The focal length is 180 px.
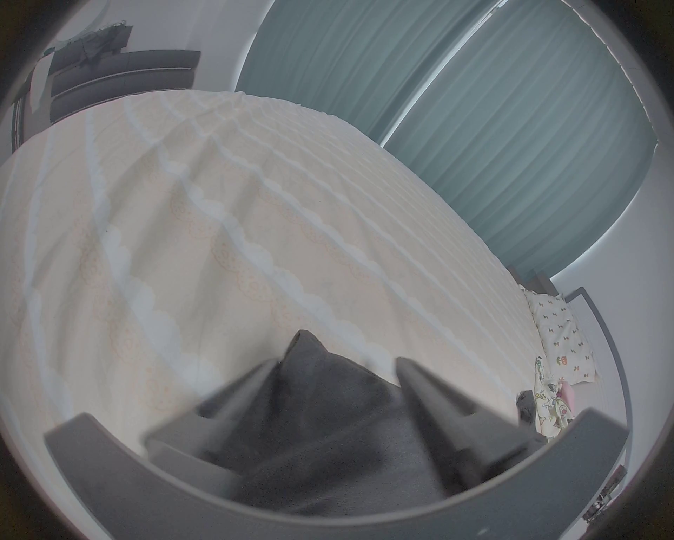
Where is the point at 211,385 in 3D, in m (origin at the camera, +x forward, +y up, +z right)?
(0.066, -0.054, -0.059)

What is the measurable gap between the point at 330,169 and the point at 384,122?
3.818ft

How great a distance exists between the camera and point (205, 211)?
0.381ft

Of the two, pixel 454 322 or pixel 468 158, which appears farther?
pixel 468 158

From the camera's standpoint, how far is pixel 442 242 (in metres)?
0.370

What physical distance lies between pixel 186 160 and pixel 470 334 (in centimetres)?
40.1

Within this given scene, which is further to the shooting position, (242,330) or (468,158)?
(468,158)

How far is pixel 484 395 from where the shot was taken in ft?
0.511

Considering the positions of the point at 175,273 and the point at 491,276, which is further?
the point at 491,276

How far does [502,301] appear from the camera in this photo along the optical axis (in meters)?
0.433

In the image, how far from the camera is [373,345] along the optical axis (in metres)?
0.127

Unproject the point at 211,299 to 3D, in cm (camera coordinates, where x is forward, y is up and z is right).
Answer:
(8.9, -1.6, -7.0)

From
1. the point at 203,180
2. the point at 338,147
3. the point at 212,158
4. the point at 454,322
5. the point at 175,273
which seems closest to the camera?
the point at 175,273

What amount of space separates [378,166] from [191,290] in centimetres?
55.2

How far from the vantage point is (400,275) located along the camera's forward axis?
0.650 ft

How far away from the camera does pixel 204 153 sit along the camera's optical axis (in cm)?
15.0

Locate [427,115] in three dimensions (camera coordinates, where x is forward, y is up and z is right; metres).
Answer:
(0.882, 1.001, 0.587)

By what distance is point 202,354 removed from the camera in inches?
2.81

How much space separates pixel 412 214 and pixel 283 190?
0.287 meters

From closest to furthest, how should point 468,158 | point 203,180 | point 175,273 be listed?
point 175,273, point 203,180, point 468,158

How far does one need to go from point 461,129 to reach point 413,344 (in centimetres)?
139.8

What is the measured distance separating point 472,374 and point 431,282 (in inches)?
5.04

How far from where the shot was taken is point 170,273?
0.269 feet
